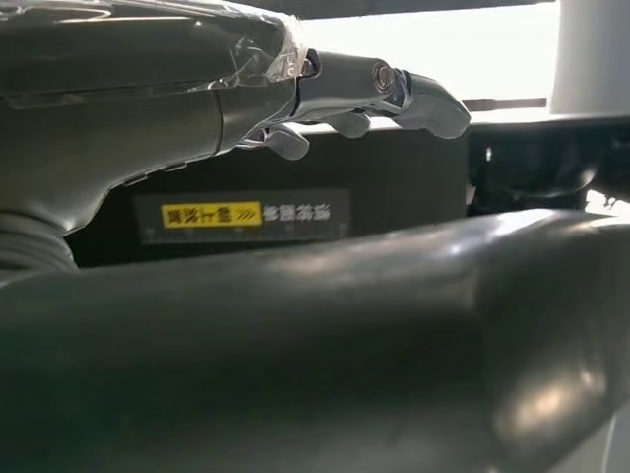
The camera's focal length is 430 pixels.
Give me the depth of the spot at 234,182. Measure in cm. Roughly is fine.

38 centimetres from the camera.

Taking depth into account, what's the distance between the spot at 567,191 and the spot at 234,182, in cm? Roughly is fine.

Around 29 centimetres.

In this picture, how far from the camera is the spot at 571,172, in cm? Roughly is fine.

34 centimetres, roughly.

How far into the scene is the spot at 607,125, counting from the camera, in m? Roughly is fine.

About 0.33 metres from the camera.

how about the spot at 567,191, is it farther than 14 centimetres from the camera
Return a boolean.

true

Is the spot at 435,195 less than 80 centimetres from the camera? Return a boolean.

true

